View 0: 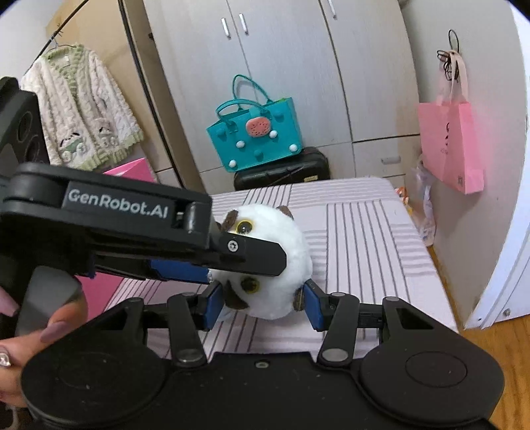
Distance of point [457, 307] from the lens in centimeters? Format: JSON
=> {"result_cm": 71.0}
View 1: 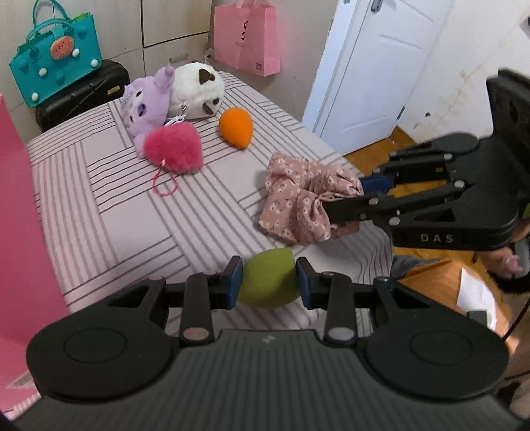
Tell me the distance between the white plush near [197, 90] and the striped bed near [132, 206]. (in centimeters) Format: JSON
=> {"result_cm": 15.1}
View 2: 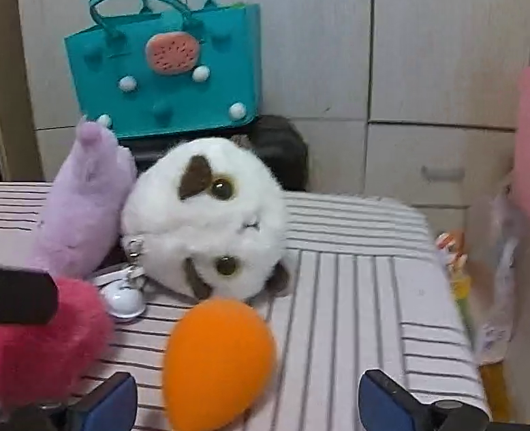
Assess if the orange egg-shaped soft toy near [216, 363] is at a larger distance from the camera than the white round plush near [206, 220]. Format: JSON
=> {"result": false}
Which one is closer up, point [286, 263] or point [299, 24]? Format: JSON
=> {"result": "point [286, 263]"}
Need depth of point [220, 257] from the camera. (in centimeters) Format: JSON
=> {"result_cm": 20.8}
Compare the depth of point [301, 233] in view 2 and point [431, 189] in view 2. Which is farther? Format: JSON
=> {"result": "point [431, 189] in view 2"}
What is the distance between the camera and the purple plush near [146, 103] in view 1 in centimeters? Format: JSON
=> {"result_cm": 23.5}
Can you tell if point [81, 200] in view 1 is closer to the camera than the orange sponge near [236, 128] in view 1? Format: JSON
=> {"result": true}
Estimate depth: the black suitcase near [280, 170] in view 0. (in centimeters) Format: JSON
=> {"result_cm": 84.2}
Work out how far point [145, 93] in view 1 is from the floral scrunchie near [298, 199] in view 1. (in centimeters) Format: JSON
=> {"result_cm": 20.4}
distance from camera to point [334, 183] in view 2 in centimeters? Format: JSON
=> {"result_cm": 108.1}
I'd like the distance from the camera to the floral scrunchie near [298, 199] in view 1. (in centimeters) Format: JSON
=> {"result_cm": 19.9}
